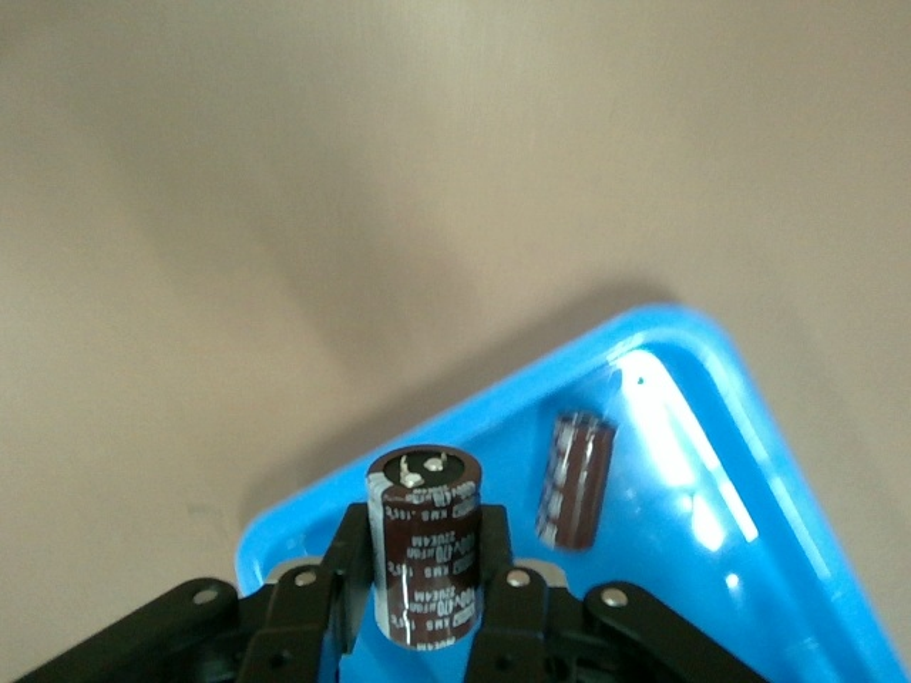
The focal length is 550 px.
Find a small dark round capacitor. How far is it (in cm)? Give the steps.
Location: (424, 487)
Opposite edges: (424, 446), (424, 649)
Apparent size = 649 − 446 = 203 px
Real size ≈ 5.3 cm
Distance from the camera = focal length × real size ÷ apparent size = 550 × 5.3 ÷ 203 = 14.4 cm
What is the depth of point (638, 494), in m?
0.278
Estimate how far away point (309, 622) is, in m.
0.099
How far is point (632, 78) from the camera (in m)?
0.249
